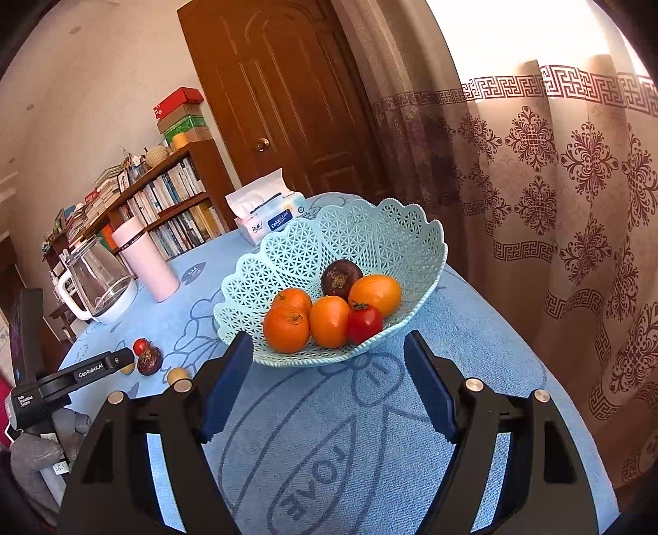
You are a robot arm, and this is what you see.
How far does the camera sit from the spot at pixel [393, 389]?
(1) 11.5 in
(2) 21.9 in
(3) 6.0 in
3
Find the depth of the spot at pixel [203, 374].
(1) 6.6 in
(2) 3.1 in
2
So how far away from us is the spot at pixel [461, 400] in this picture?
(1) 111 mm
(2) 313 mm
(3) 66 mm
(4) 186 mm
3
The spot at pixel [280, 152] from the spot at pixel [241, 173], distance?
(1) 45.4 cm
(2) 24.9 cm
2
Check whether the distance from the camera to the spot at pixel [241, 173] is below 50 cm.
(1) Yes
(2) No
2
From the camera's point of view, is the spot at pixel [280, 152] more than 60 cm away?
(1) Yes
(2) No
1
